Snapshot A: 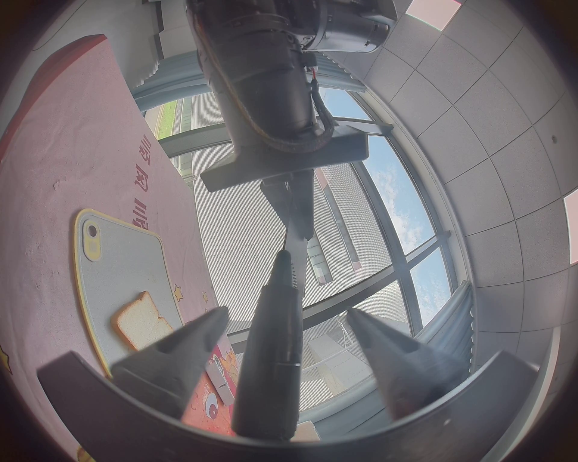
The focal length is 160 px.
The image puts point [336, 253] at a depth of 105.9 cm.
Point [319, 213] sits 111.1 cm from the camera.
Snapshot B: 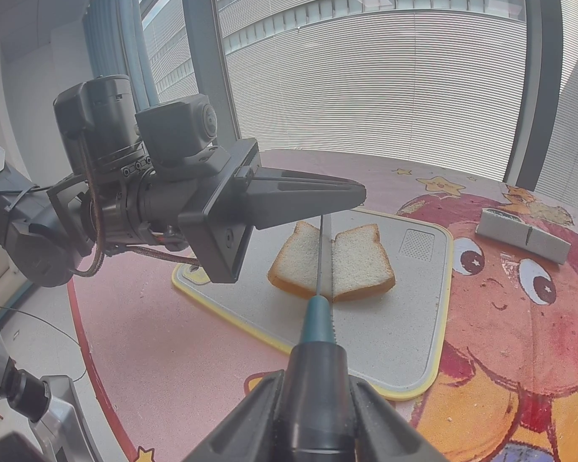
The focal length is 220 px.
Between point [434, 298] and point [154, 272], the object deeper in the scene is point [154, 272].
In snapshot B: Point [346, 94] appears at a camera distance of 81.5 cm.
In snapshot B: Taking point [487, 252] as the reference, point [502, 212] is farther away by 5.4 cm.
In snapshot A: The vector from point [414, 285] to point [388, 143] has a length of 159.9 cm.
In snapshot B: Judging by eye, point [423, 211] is 25.1 cm from the camera.
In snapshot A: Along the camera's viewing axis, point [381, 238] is 115.5 cm out.
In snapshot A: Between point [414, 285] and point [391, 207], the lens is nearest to point [414, 285].
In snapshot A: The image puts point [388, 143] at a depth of 154.8 cm.
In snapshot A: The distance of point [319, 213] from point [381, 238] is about 56.2 cm.
